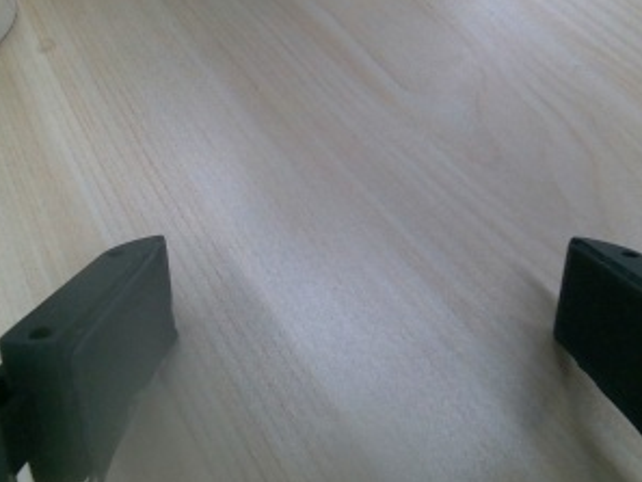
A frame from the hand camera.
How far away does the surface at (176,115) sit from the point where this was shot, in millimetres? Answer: It's 132 millimetres away.
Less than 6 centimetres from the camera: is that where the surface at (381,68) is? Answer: No
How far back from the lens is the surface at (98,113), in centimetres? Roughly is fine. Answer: I'd say 13 centimetres.
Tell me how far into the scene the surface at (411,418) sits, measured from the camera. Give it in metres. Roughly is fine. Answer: It's about 0.09 metres away.
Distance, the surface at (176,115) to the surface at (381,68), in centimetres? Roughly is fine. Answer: About 6 centimetres.
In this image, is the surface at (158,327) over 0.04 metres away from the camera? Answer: Yes
